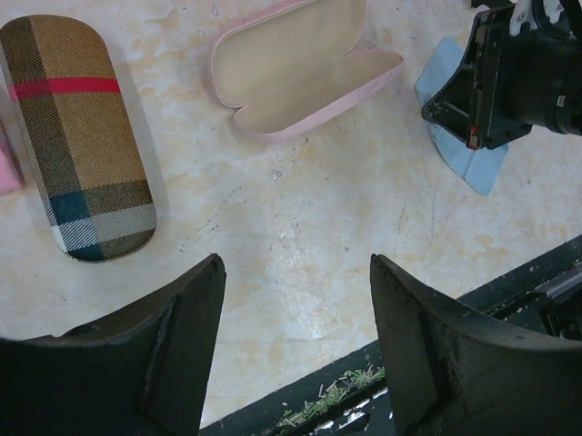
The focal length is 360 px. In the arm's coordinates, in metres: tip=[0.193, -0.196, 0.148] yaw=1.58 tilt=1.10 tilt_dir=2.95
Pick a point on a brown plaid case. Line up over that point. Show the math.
Brown plaid case: pixel (64, 88)
Where the gripper would land: (234, 273)
Error right in the picture ~ -0.116 m
Error up in the picture ~ 0.106 m
Picture right, in the arm's axes = (cos(yaw), sin(yaw)) = (cos(1.58), sin(1.58)) = (-0.009, 1.000)
Picture up, in the arm's axes = (-sin(yaw), cos(yaw)) = (-1.000, -0.009)
Move = error right * picture right + error up * picture up = -0.116 * (-0.009, 1.000) + 0.106 * (-1.000, -0.009) = (-0.105, -0.117) m
Goal = tip + move = (0.193, -0.196) + (-0.105, -0.117) = (0.088, -0.313) m
Length of the move = sqrt((-0.105)**2 + (-0.117)**2) = 0.157 m
Already lined up (within 0.02 m)? 0.157 >= 0.02, so no
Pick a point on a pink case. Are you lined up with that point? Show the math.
Pink case: pixel (285, 67)
Where the gripper would land: (234, 273)
Error right in the picture ~ 0.035 m
Error up in the picture ~ 0.175 m
Picture right, in the arm's axes = (cos(yaw), sin(yaw)) = (cos(1.58), sin(1.58)) = (-0.009, 1.000)
Picture up, in the arm's axes = (-sin(yaw), cos(yaw)) = (-1.000, -0.009)
Move = error right * picture right + error up * picture up = 0.035 * (-0.009, 1.000) + 0.175 * (-1.000, -0.009) = (-0.175, 0.033) m
Goal = tip + move = (0.193, -0.196) + (-0.175, 0.033) = (0.018, -0.163) m
Length of the move = sqrt((-0.175)**2 + 0.033**2) = 0.178 m
Lined up (within 0.02 m)? 0.178 >= 0.02, so no
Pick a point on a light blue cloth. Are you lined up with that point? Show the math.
Light blue cloth: pixel (477, 167)
Where the gripper would land: (234, 273)
Error right in the picture ~ 0.263 m
Error up in the picture ~ 0.119 m
Picture right, in the arm's axes = (cos(yaw), sin(yaw)) = (cos(1.58), sin(1.58)) = (-0.009, 1.000)
Picture up, in the arm's axes = (-sin(yaw), cos(yaw)) = (-1.000, -0.009)
Move = error right * picture right + error up * picture up = 0.263 * (-0.009, 1.000) + 0.119 * (-1.000, -0.009) = (-0.121, 0.262) m
Goal = tip + move = (0.193, -0.196) + (-0.121, 0.262) = (0.072, 0.066) m
Length of the move = sqrt((-0.121)**2 + 0.262**2) = 0.289 m
Lined up (within 0.02 m)? 0.289 >= 0.02, so no
